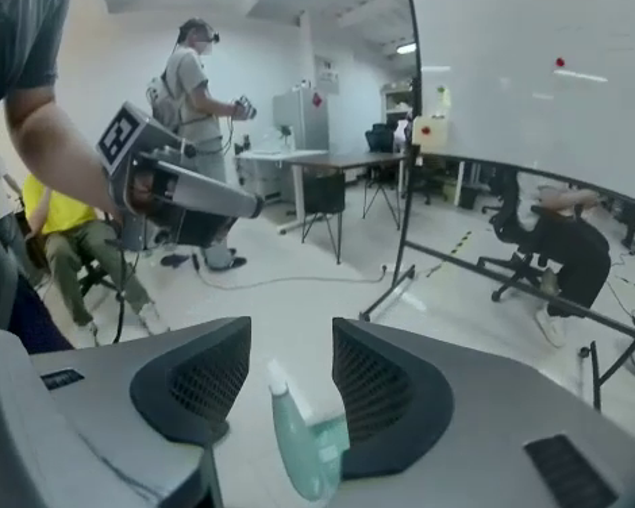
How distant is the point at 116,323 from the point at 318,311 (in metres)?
1.589

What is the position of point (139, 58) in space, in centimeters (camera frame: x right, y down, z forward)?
(-231.5, -248.5, 128.5)

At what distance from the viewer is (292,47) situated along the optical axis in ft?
8.138

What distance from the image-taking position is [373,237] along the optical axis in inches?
90.42

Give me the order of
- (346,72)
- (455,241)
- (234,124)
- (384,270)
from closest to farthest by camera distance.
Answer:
(384,270), (455,241), (234,124), (346,72)

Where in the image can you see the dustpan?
(308, 446)

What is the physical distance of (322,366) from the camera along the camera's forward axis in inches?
42.99

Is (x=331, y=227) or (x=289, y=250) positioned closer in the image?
(x=289, y=250)

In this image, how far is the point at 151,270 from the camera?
5.858 feet

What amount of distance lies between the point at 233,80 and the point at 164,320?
10.767 ft

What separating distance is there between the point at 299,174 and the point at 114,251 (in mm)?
1996

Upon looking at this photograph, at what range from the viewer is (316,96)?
249.1 centimetres

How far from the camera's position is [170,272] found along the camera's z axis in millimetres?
1793

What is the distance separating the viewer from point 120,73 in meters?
1.234

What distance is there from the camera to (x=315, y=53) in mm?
2563

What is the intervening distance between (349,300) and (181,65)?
6.407 feet

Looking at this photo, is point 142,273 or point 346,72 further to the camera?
point 346,72

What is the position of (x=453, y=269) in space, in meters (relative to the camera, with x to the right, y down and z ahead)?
(1.186, 0.171, 1.683)
